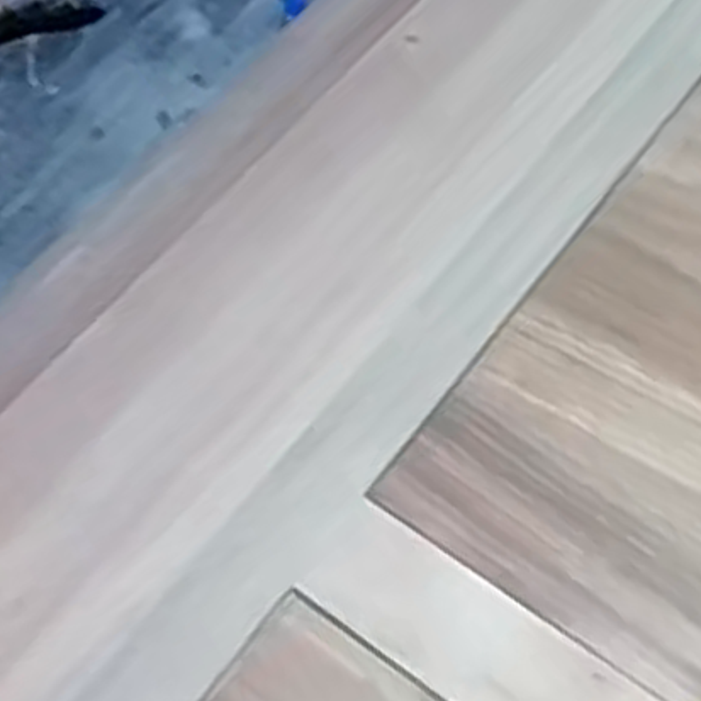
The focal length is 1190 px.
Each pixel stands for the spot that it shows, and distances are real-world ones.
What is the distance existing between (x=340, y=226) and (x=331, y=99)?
0.239ft

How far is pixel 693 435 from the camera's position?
1.513 feet

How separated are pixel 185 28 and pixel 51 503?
281 mm

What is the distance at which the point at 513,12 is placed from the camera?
22.99 inches

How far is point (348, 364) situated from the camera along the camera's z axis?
0.49 m

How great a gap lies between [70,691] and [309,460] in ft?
0.39

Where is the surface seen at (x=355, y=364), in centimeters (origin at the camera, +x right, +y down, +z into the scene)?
(0.2, 0.5, 49.1)

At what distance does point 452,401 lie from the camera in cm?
47.0

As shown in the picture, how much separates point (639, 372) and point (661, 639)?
106 millimetres

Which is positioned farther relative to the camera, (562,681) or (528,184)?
(528,184)

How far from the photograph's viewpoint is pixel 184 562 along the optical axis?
0.46m

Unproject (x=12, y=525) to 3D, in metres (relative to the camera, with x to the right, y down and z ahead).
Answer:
(-0.130, 0.067, 0.473)

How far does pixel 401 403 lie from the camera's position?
0.47 metres

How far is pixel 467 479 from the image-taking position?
45.9cm

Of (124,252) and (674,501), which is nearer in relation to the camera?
(674,501)

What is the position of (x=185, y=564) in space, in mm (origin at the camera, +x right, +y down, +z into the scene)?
(-61, 80, 455)

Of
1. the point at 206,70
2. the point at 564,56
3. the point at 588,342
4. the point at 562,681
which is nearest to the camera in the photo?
the point at 562,681

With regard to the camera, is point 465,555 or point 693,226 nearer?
point 465,555

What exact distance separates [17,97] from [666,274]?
13.95 inches

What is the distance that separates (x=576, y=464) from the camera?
1.513 ft

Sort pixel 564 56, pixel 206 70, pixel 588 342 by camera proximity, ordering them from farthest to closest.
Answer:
pixel 206 70, pixel 564 56, pixel 588 342

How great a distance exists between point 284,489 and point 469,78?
8.96 inches

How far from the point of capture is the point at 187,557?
45.7 centimetres
